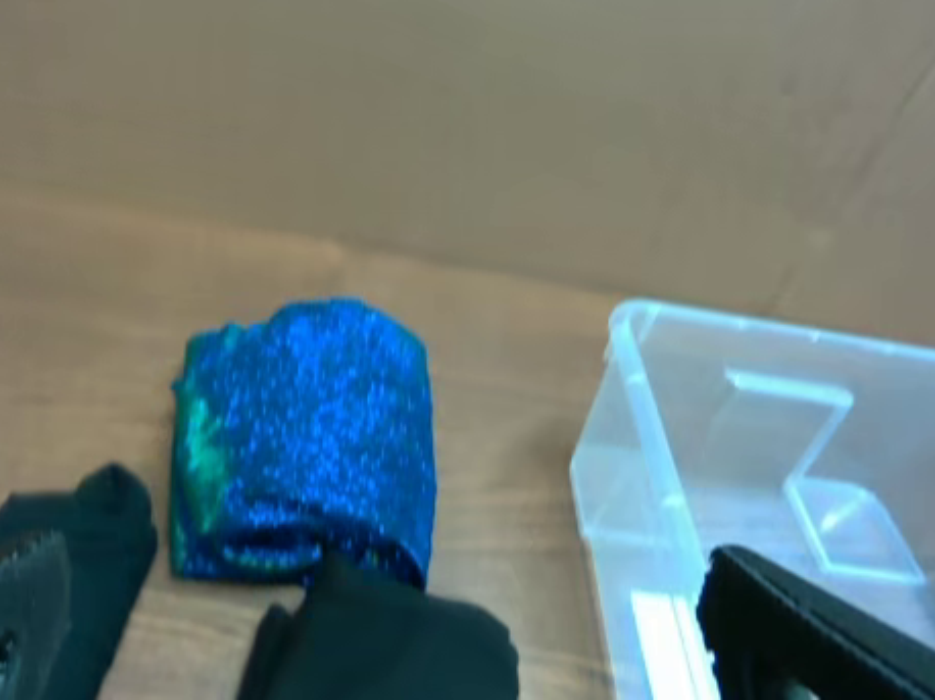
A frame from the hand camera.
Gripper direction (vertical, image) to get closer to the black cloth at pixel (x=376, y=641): down.
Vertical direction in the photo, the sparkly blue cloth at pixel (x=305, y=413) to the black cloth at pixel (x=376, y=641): down.
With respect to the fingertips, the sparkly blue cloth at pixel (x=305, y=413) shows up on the left side of the frame.
